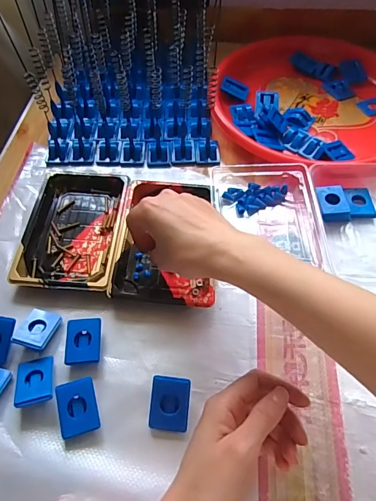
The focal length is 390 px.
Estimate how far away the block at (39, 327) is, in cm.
38.9
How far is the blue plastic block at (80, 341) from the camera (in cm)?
38.4
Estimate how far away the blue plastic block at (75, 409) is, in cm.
34.8
